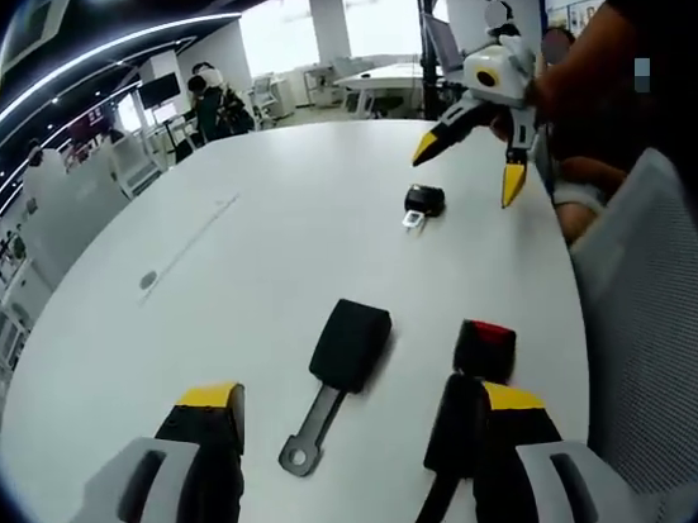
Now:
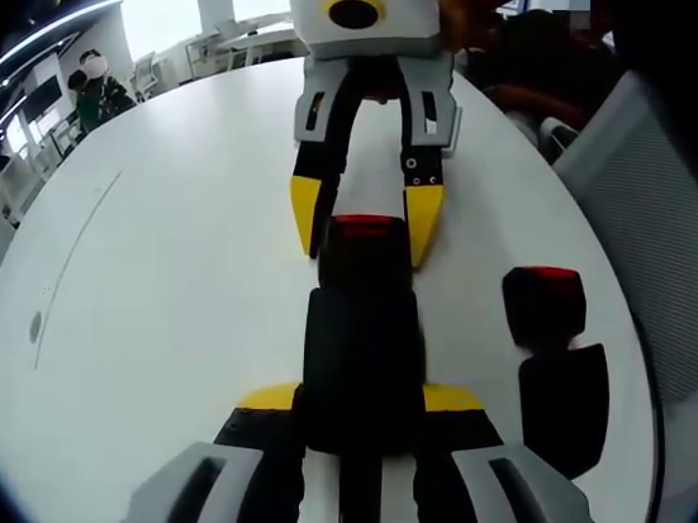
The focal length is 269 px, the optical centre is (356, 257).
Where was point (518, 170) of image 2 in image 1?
[529, 250]
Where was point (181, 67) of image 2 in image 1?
[299, 92]
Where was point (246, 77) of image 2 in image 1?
[349, 133]
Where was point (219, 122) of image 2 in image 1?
[321, 175]
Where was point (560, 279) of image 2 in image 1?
[494, 333]
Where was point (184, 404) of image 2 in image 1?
[252, 345]
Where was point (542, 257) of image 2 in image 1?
[510, 320]
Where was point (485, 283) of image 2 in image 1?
[452, 326]
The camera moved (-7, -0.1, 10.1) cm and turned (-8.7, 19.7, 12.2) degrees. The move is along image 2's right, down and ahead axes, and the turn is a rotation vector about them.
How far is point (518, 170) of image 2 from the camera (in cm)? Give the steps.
In image 1: (529, 250)
Lens distortion: too large to triangulate
Estimated depth ≈ 22.9 cm
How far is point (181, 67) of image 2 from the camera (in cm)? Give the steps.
In image 1: (299, 92)
Lens distortion: too large to triangulate
Estimated depth ≈ 255.4 cm
